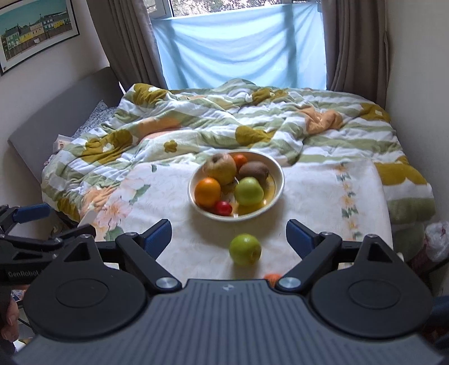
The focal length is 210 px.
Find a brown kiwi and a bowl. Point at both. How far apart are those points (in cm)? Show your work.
Brown kiwi: pixel (253, 169), depth ≈ 42.0 cm
Bowl: pixel (276, 173), depth ≈ 42.8 cm
Difference across the image ≈ 5.1 cm
Depth difference = 42.8 − 42.0 = 0.8 cm
Straight-line distance = √(difference across the image² + depth difference²) = √(5.1² + 0.8²) = 5.2 cm
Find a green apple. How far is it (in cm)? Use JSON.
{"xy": [245, 248], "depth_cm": 29.4}
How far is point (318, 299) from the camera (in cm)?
4.7
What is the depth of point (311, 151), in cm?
78.5
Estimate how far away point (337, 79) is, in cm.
117.1
